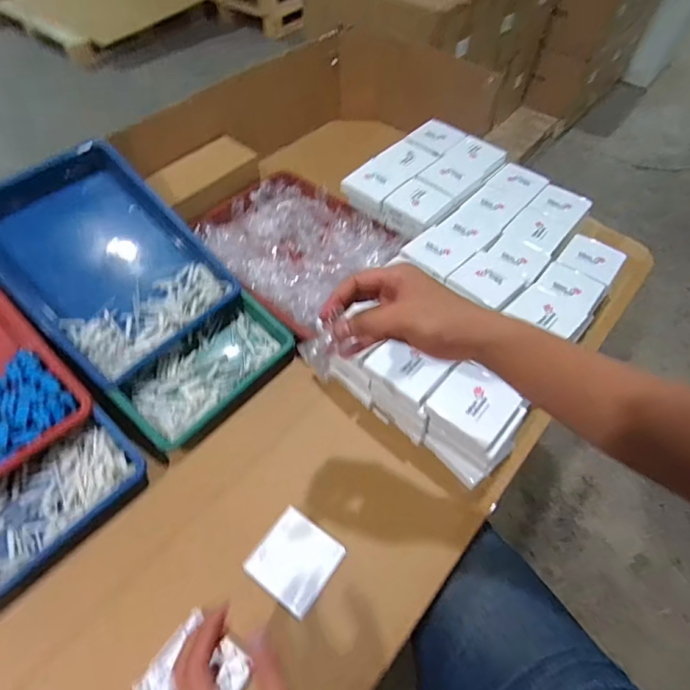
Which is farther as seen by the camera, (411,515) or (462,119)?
(462,119)

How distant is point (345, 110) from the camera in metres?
1.087

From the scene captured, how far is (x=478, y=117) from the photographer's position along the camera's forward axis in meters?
0.910

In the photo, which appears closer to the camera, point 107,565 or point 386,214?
point 107,565

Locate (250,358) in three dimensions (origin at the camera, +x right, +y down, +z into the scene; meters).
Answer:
(-0.140, 0.020, 0.668)

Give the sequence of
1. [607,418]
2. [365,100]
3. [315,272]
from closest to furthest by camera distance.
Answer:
[607,418]
[315,272]
[365,100]

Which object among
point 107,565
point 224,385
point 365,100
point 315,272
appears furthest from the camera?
point 365,100

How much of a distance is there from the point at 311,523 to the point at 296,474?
0.066 meters

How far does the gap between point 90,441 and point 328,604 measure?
354mm

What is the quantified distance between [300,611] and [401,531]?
0.147 meters

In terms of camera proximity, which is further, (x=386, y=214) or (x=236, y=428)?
(x=386, y=214)

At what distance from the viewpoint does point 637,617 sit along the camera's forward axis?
3.611 ft

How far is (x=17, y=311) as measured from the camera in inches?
22.26

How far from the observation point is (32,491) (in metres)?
0.542

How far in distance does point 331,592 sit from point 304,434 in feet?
0.627

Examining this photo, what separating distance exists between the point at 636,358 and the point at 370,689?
166.9 cm

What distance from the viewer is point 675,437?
0.354 meters

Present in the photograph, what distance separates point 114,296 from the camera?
2.105ft

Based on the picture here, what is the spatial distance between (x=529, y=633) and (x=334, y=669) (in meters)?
0.205

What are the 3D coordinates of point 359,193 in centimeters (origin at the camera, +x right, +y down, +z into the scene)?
(2.5, -25.4, 75.2)

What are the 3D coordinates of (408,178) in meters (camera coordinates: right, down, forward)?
(0.109, -0.285, 0.769)

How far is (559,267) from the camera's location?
0.681 meters

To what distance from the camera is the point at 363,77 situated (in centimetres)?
101.8
